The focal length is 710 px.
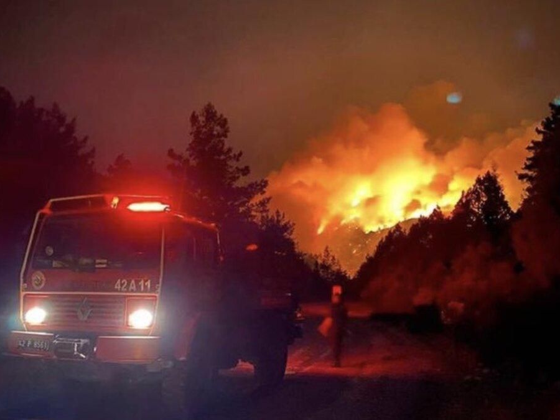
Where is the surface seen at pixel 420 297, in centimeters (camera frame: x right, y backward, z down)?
(560, -2844, 350)

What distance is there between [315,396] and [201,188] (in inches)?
1986

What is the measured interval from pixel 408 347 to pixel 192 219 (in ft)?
45.7

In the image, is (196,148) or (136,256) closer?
(136,256)

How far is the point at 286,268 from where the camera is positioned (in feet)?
251

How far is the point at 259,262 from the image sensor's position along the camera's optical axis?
40.1ft

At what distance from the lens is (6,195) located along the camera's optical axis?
24530mm

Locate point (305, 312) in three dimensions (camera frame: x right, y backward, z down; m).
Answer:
(1.82, -51.48, 7.36)

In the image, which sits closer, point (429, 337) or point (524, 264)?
point (524, 264)

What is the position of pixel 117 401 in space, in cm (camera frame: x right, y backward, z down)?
(-235, -1040, 278)

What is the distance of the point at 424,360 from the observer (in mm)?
17991

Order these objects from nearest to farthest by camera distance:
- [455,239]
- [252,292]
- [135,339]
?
[135,339] < [252,292] < [455,239]

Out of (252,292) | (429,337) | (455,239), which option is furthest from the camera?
(455,239)

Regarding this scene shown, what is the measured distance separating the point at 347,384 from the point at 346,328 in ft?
67.8

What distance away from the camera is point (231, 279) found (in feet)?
35.3

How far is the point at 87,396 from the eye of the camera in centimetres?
1073

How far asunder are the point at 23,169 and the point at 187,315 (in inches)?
730

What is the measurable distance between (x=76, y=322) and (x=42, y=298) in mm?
665

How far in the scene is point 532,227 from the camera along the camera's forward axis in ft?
59.5

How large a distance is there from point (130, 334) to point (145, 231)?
4.65 ft

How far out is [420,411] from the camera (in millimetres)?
9939

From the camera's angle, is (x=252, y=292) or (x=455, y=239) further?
(x=455, y=239)

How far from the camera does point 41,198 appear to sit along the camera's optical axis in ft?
83.6
